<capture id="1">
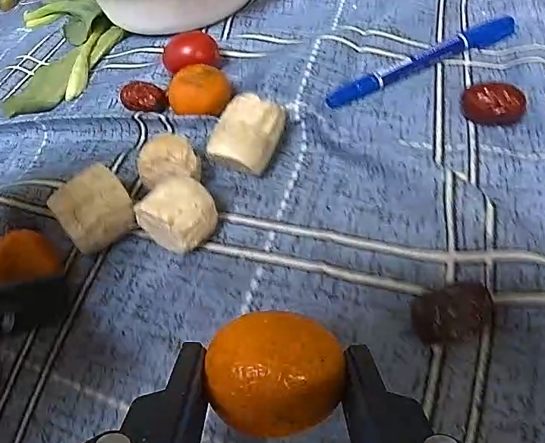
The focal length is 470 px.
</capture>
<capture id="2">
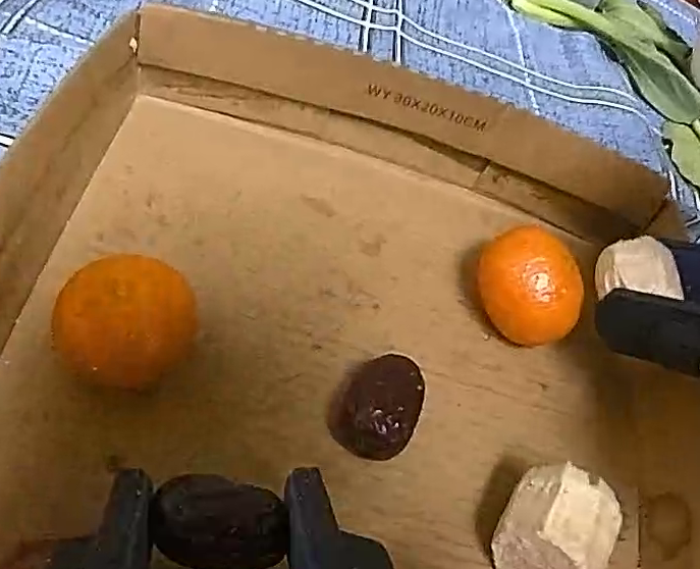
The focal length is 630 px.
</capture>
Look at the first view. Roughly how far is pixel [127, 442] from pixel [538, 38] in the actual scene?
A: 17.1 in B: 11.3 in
B
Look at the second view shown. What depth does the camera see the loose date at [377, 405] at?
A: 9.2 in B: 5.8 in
B
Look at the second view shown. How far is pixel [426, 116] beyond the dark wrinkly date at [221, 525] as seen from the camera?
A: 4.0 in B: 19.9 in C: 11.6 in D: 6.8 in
A
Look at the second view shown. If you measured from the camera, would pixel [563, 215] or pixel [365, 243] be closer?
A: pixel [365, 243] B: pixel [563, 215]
A
